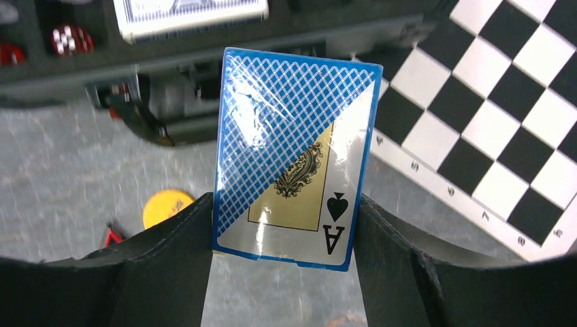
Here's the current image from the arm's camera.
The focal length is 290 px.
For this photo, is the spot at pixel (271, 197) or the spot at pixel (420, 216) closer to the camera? The spot at pixel (271, 197)
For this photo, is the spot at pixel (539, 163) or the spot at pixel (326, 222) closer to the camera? The spot at pixel (326, 222)
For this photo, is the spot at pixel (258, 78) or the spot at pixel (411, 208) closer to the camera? The spot at pixel (258, 78)
